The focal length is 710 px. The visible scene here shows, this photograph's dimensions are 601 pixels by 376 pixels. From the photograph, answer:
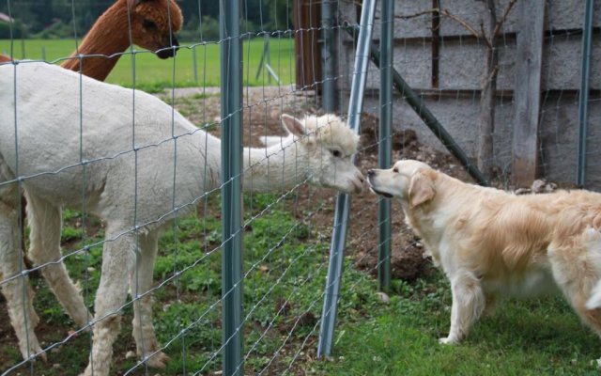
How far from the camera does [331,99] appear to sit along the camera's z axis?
20.5ft

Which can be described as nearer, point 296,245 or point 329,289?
point 329,289

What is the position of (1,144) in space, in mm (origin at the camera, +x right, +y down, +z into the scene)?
(-1628, -238, 3848)

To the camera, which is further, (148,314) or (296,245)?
(296,245)

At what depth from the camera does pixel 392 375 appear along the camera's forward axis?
4.05 metres

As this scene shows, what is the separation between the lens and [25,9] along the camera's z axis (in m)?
2.94

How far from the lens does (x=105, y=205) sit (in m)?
3.92

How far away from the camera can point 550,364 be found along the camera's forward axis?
4.20 m

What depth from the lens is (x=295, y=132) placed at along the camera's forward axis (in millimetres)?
4652

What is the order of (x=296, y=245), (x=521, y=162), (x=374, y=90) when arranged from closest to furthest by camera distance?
(x=296, y=245) → (x=521, y=162) → (x=374, y=90)

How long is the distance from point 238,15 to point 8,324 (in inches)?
121

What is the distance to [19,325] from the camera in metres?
4.26

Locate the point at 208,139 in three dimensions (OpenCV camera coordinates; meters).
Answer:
(-0.56, -0.29, 4.25)

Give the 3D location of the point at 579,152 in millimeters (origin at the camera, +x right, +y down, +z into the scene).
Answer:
(2694, -340, 6816)

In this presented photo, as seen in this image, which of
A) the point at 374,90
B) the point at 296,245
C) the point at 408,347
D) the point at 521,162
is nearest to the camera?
the point at 408,347

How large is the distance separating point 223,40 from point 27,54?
7.98ft

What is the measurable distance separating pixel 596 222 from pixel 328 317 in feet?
5.57

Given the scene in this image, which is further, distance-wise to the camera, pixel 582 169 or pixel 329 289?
pixel 582 169

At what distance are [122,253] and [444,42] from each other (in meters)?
5.17

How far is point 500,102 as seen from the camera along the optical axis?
7469 millimetres

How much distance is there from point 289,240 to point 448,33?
10.4 ft

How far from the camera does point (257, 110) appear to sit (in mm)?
9453

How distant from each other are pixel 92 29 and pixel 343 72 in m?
4.11
